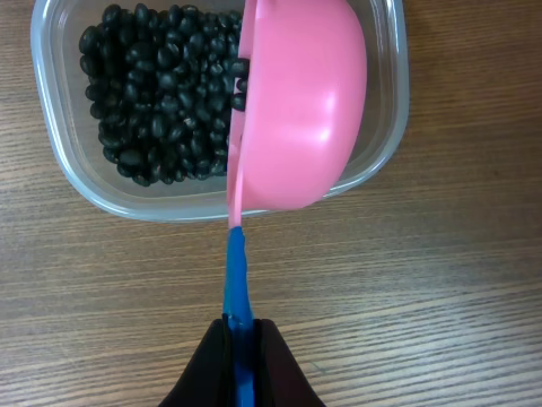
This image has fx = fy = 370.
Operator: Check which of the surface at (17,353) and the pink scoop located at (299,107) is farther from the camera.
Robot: surface at (17,353)
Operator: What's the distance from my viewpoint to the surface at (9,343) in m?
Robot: 0.227
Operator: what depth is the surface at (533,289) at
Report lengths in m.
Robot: 0.292
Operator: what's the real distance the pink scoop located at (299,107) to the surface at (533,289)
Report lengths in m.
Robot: 0.290
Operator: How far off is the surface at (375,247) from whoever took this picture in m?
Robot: 0.263
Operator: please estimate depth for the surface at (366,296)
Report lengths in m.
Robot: 0.268
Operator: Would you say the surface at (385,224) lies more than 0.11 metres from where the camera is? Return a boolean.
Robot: true
